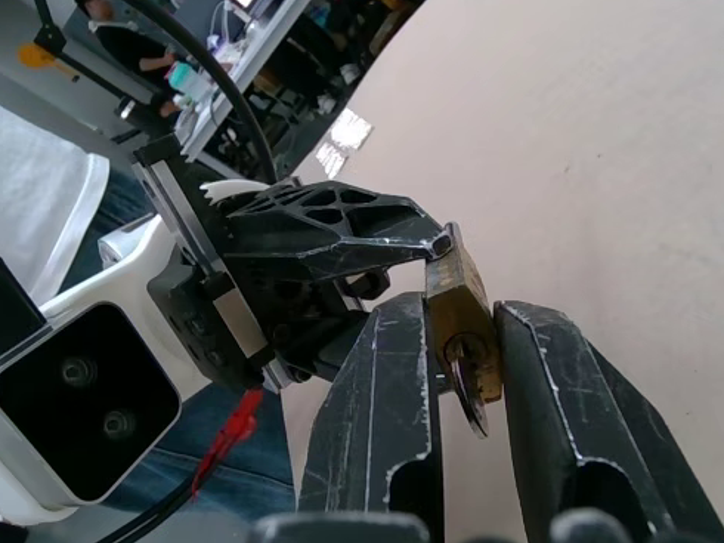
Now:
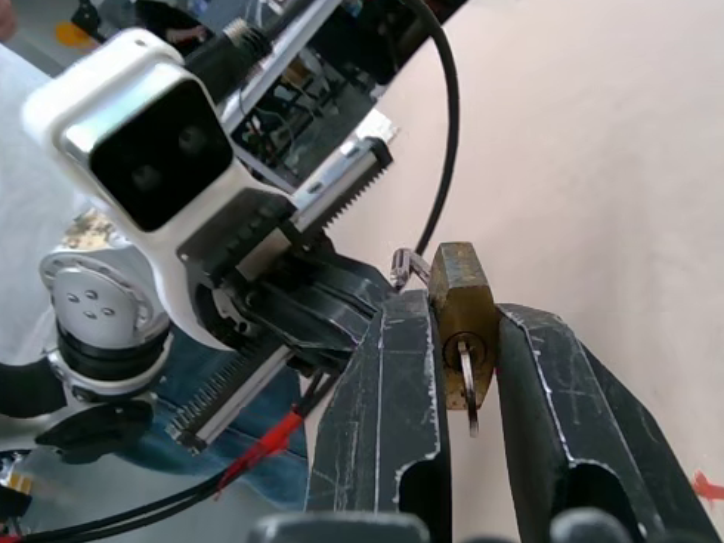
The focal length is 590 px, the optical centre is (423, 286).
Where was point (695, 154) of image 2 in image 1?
[703, 129]
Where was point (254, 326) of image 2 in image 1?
moved
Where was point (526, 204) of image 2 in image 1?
[515, 199]
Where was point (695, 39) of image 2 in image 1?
[688, 3]
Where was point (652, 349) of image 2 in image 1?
[676, 358]
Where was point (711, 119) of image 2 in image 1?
[717, 88]
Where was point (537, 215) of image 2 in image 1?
[527, 210]
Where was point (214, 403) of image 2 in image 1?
moved
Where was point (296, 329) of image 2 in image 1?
moved
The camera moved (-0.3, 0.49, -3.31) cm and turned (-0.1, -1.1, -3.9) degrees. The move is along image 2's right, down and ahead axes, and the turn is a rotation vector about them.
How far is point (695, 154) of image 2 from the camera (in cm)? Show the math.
Same point in image 1: (703, 129)
Lens distortion: small
Without the rotation = (703, 129) rotated by (0.1, 1.1, 3.9) degrees = (727, 146)
Disparity in x = 727 − 695 = 32 px
Pixels from centre = 727 − 423 = 304 px
Depth = (focal length × move right − pixels from centre × move ahead) ÷ disparity = (590 × (-0.3) − 304 × (-3.31)) ÷ 32 = (-177 − (-1006.24)) ÷ 32 = 829.24 ÷ 32 = 25.9 cm
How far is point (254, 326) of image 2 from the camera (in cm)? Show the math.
Same point in image 1: it moved, so can't triangulate
Depth ≈ 18.6 cm
